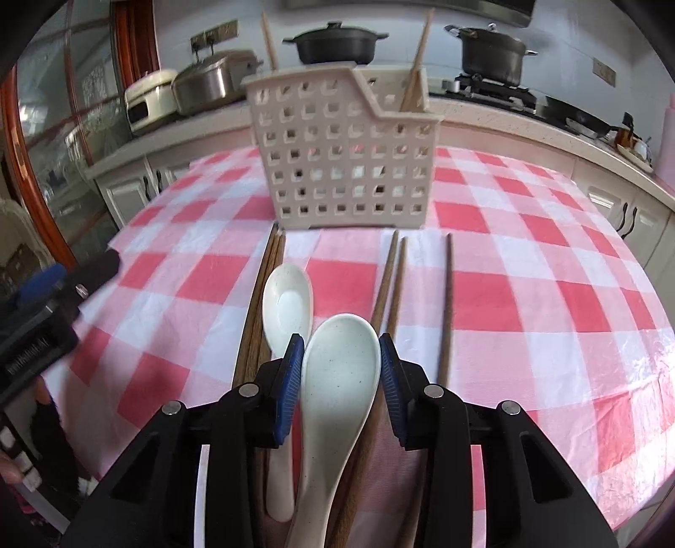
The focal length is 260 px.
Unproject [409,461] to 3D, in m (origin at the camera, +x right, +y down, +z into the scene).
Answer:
(0.036, 0.092, 0.105)

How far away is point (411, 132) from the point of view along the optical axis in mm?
169

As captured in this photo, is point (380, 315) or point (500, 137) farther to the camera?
point (500, 137)

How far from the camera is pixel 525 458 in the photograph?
0.044m

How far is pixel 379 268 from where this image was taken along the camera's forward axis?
0.203 meters

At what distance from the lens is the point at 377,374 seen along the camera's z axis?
4.34 inches

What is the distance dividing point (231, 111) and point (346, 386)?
0.574 metres

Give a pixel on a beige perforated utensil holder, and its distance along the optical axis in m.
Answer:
(342, 156), 0.189 m

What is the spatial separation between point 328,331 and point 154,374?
13.9 cm

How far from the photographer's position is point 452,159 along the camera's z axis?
14.86 inches

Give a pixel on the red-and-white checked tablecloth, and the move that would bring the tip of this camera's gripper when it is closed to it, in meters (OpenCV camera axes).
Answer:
(527, 295), offset (0.151, -0.023, 0.041)

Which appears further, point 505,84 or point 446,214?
point 505,84

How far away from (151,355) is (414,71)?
333 mm

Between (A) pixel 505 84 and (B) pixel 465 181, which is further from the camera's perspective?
(A) pixel 505 84

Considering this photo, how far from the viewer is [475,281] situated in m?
0.185

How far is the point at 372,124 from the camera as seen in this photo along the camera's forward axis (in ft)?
0.550

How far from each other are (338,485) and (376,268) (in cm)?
15.5

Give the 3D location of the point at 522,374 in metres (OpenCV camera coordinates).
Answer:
(0.117, 0.061, 0.128)

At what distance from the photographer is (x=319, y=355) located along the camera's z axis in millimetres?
118

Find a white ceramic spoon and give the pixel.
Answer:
(338, 380)
